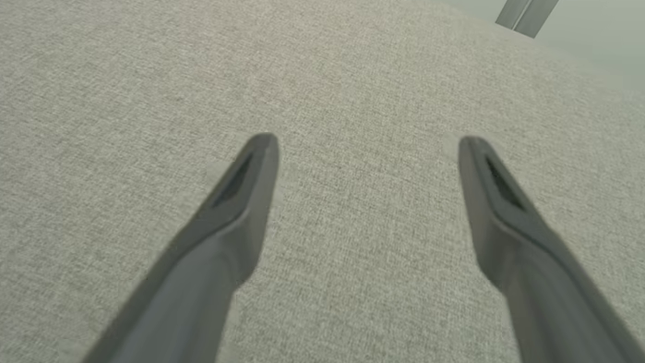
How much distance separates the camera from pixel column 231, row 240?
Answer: The distance between the lens and pixel column 231, row 240 is 8.2 cm.
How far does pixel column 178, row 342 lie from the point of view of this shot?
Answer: Seen from the camera, pixel column 178, row 342 lies at a depth of 6.8 cm.
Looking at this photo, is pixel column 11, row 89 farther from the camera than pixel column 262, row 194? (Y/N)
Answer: Y
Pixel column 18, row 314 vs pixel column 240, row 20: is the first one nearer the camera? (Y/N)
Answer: Y
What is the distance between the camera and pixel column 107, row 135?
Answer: The depth of pixel column 107, row 135 is 20.9 cm.
